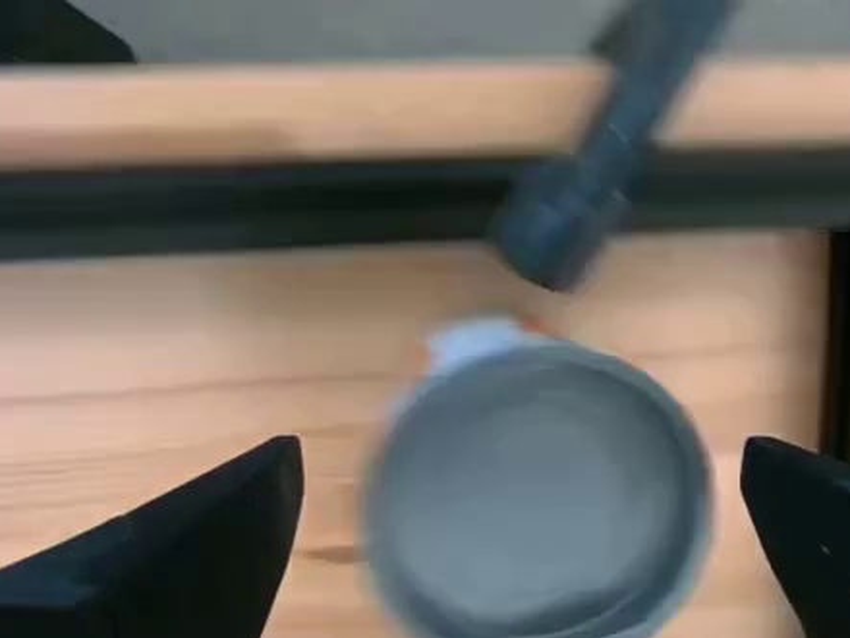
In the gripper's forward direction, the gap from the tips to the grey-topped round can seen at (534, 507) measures 1.3 cm.
